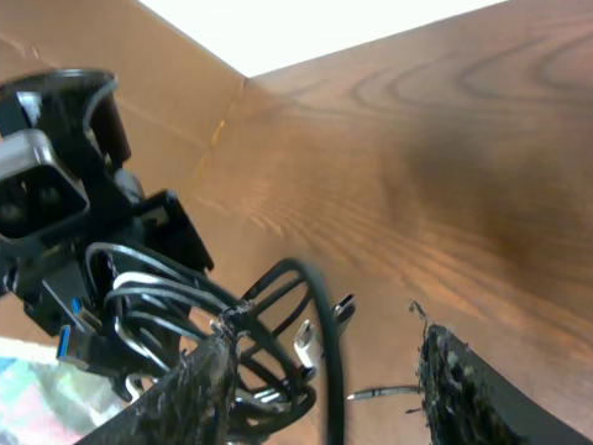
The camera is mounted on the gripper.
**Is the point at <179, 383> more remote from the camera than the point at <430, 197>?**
No.

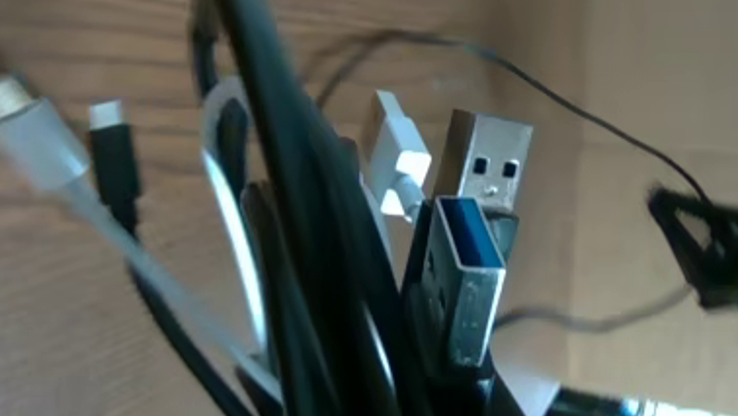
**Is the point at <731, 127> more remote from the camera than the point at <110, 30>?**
Yes.

